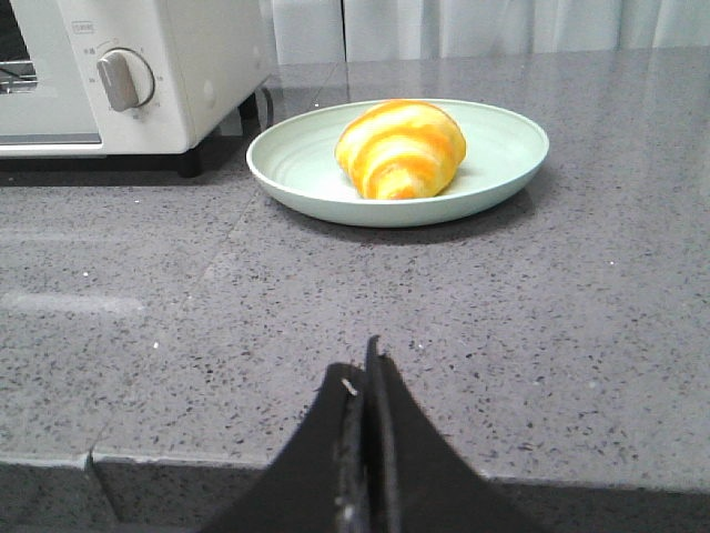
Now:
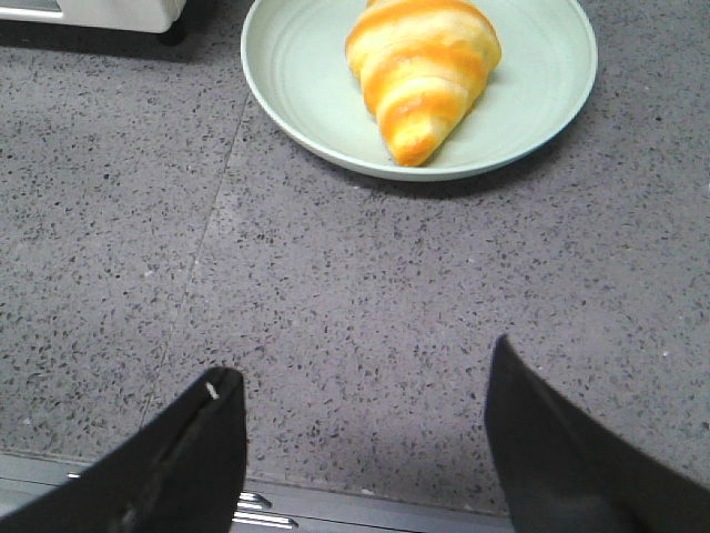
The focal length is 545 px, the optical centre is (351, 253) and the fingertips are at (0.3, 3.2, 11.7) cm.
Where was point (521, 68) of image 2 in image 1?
[488, 167]
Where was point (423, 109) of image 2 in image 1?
[402, 167]
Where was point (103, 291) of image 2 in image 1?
[93, 322]
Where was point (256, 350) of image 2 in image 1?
[243, 354]
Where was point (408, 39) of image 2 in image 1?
[385, 125]
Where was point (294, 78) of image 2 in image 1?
[292, 182]
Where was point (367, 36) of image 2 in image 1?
[352, 132]
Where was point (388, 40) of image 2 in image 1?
[369, 129]
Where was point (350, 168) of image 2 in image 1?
[339, 220]
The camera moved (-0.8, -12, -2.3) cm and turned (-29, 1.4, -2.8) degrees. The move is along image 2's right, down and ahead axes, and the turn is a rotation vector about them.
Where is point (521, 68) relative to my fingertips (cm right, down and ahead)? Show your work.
Same point in image 1: (488, 167)
Lens distortion: small
Corrected for the turn = (488, 167) rotated by (29, -1.4, 2.8) degrees = (519, -161)
Shift in y = -161 - 68 = -229 px
Pixels from centre = -161 - 253 = -414 px
Depth = (focal length * move down - pixels from centre * move ahead) / shift = (545 * (-12) - (-414) * (-2.3)) / (-229) = (-6540 - 952.2) / (-229) = -7492.2 / (-229) = 32.7 cm
Right of the camera = (x - centre x) * depth / focal length = (521 - 351) * 32.7 / 545 = 10.2 cm
Down from the camera = (y - centre y) * depth / focal length = (68 - 253) * 32.7 / 545 = -11.1 cm
Offset = (right, down, depth) - fingertips = (10.2, -11.1, 32.7) - (0.3, 3.2, 11.7) = (9.9, -14.3, 21.0) cm
If I closed now, would that point be between the fingertips? no
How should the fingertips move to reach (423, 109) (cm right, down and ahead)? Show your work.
Same point in image 1: (402, 167)
Lens distortion: small
Corrected for the turn = (402, 167) rotated by (29, -1.4, 2.8) degrees = (413, -168)
Shift in y = -168 - 109 = -277 px
Pixels from centre = -168 - 253 = -421 px
Depth = (focal length * move down - pixels from centre * move ahead) / shift = (545 * (-12) - (-421) * (-2.3)) / (-277) = (-6540 - 968.3) / (-277) = -7508.3 / (-277) = 27.1 cm
Right of the camera = (x - centre x) * depth / focal length = (423 - 351) * 27.1 / 545 = 3.6 cm
Down from the camera = (y - centre y) * depth / focal length = (109 - 253) * 27.1 / 545 = -7.2 cm
Offset = (right, down, depth) - fingertips = (3.6, -7.2, 27.1) - (0.3, 3.2, 11.7) = (3.3, -10.4, 15.4) cm
If I closed now, would that point be between the fingertips? no
